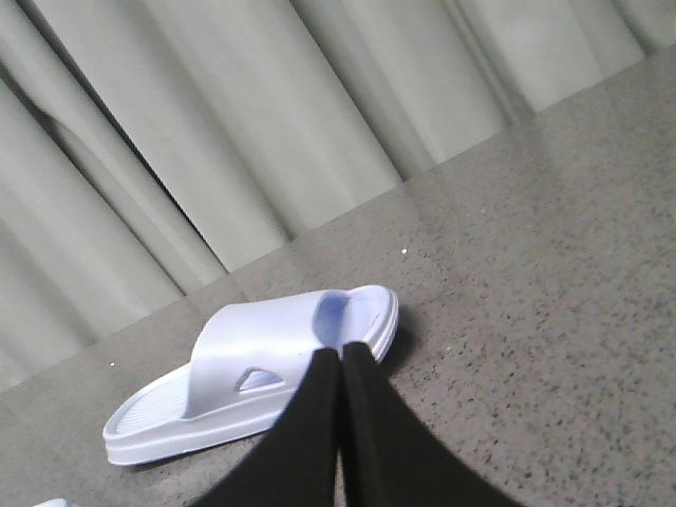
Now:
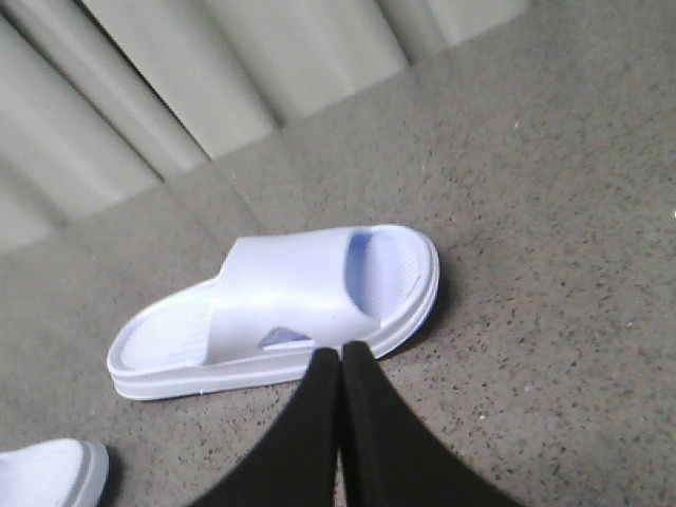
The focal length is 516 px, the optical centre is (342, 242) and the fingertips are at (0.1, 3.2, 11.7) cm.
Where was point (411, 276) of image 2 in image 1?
[373, 317]
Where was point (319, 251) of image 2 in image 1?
[293, 307]
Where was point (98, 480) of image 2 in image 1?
out of view
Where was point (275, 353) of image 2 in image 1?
[250, 398]
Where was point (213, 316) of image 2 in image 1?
[195, 363]
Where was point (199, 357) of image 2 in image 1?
[181, 411]
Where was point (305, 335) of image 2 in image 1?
[277, 375]
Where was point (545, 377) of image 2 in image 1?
[486, 389]
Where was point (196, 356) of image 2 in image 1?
[180, 413]
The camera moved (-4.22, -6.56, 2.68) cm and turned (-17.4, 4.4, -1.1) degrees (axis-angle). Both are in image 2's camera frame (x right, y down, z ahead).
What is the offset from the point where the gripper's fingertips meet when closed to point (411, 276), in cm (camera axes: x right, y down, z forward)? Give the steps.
Same point in image 1: (373, 317)
Lens distortion: small
Corrected for the turn = (373, 317) rotated by (17.4, -4.4, 1.1) degrees = (333, 159)
Disparity in y = 159 - 276 = -117 px
Pixels from centre = 159 - 242 = -83 px
Depth = (focal length * move down - pixels from centre * move ahead) / disparity = (516 * (-6.56) - (-83) * 2.68) / (-117) = (-3384.96 - (-222.44)) / (-117) = -3162.52 / (-117) = 27.0 cm
Right of the camera = (x - centre x) * depth / focal length = (411 - 342) * 27.0 / 516 = 3.6 cm
Down from the camera = (y - centre y) * depth / focal length = (276 - 242) * 27.0 / 516 = 1.8 cm
Offset = (right, down, depth) - fingertips = (3.6, 1.8, 27.0) - (0.1, 3.2, 11.7) = (3.5, -1.4, 15.3) cm
Would closing now pinch that exact spot? no
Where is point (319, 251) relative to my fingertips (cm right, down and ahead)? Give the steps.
Same point in image 1: (293, 307)
Lens distortion: small
Corrected for the turn = (293, 307) rotated by (17.4, -4.4, 1.1) degrees = (252, 147)
Disparity in y = 147 - 251 = -104 px
Pixels from centre = 147 - 242 = -95 px
Depth = (focal length * move down - pixels from centre * move ahead) / disparity = (516 * (-6.56) - (-95) * 2.68) / (-104) = (-3384.96 - (-254.6)) / (-104) = -3130.36 / (-104) = 30.1 cm
Right of the camera = (x - centre x) * depth / focal length = (319 - 342) * 30.1 / 516 = -1.3 cm
Down from the camera = (y - centre y) * depth / focal length = (251 - 242) * 30.1 / 516 = 0.5 cm
Offset = (right, down, depth) - fingertips = (-1.3, 0.5, 30.1) - (0.1, 3.2, 11.7) = (-1.4, -2.7, 18.4) cm
Would closing now pinch that exact spot? no
